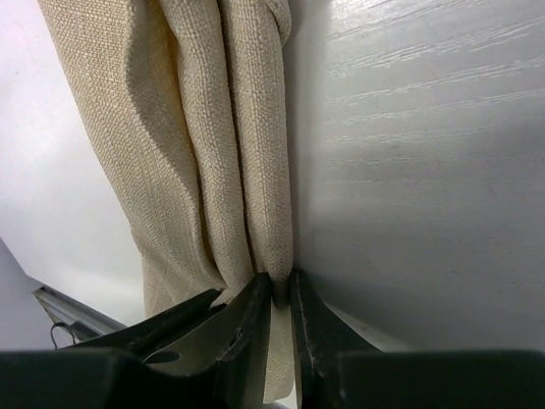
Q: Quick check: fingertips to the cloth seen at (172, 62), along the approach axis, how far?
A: 34 millimeters.
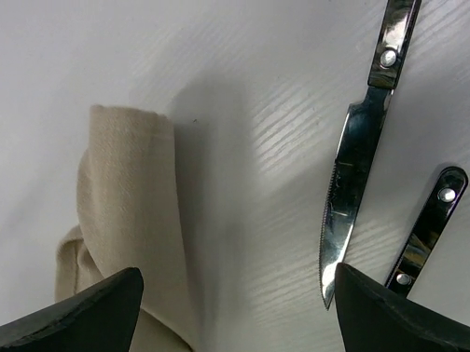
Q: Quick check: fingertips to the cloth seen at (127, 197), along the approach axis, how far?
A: 45 millimeters.
